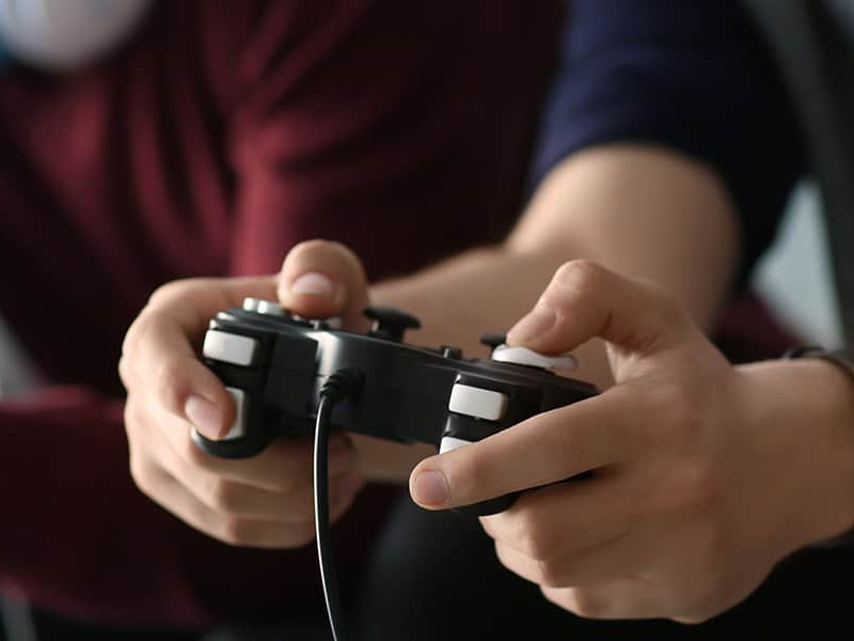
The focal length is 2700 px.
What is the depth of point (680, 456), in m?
1.028
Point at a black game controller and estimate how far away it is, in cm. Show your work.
Pixel: (389, 389)
Edges: (204, 360), (594, 393)
Span in the image = sqrt((594 - 204)^2 + (393 - 360)^2) = 391 px
Physical span: about 14.5 cm
Depth = focal length * physical span / span in the image = 2700 * 14.5 / 391 = 100.1 cm
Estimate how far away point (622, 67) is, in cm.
149.5
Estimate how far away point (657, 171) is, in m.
1.461
